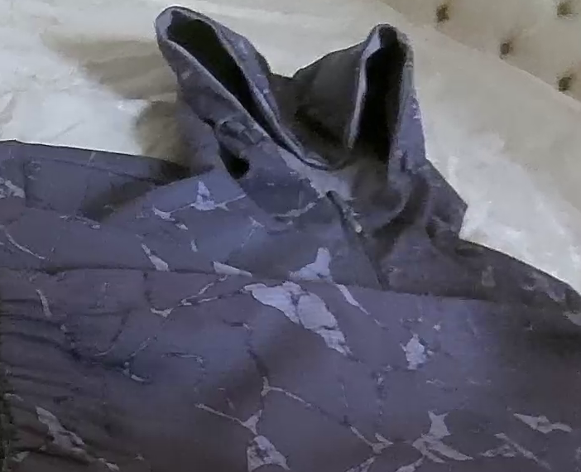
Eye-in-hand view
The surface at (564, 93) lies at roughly 1.209 m from the camera.
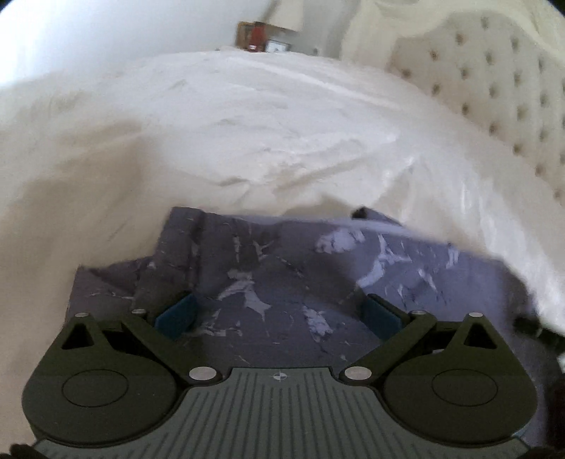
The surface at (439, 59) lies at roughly 0.803 m from the camera.
